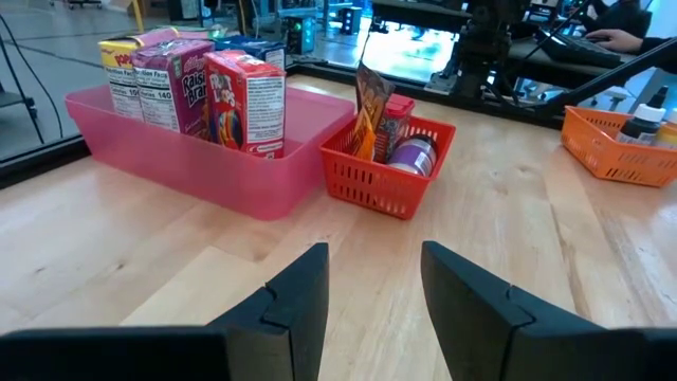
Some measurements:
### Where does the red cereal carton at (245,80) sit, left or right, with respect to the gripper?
For the red cereal carton at (245,80), it's left.

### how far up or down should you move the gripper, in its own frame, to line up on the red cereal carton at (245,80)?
About 1.9 inches up.

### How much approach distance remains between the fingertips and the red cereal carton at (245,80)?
Close to 7.4 inches.

